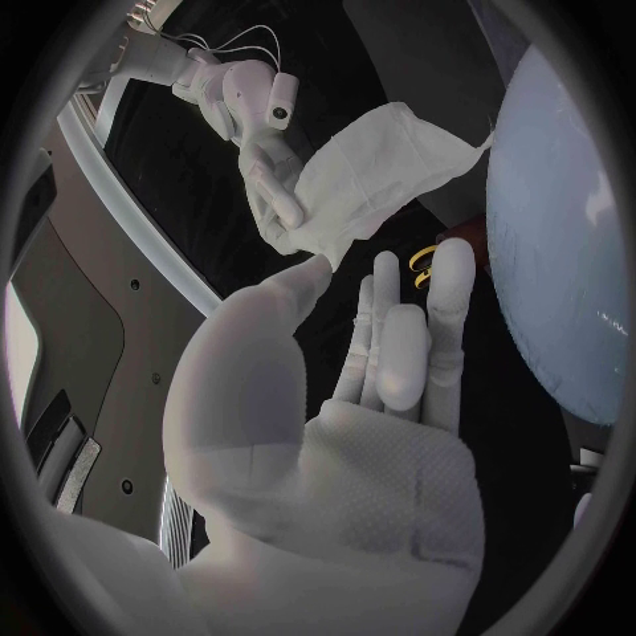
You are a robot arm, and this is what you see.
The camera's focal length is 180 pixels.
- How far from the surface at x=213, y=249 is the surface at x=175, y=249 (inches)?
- 14.2 inches
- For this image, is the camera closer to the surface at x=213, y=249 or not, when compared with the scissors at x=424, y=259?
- No
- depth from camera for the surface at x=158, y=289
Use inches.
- 39.5 inches
